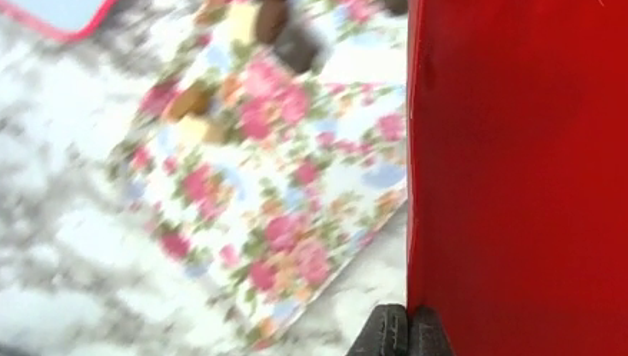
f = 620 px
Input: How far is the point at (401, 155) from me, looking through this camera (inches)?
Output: 17.0 inches
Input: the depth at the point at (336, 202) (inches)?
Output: 18.3 inches
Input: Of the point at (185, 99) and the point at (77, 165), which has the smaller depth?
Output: the point at (185, 99)
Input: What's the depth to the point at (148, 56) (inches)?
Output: 21.7 inches
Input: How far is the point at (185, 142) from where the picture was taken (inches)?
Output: 21.1 inches
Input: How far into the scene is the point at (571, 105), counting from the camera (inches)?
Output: 6.1 inches
